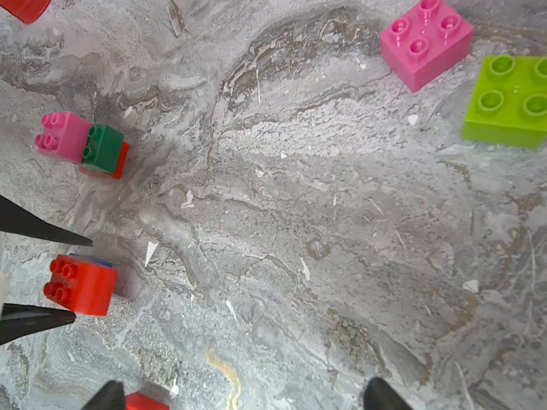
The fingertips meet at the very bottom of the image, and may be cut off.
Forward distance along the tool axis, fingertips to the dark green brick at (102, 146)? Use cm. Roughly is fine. Roughly 19 centimeters ahead of the tips.
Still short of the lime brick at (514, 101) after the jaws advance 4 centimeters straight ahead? Yes.
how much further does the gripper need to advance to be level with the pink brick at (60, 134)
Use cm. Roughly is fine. Around 18 centimeters forward.
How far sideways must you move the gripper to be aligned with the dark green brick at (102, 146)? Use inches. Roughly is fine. Something like 5 inches to the left.
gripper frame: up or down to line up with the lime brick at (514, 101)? It's up in the gripper's frame.
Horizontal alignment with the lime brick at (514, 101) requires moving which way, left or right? right
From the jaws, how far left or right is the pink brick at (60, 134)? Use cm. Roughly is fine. I'd say 15 centimeters to the left.
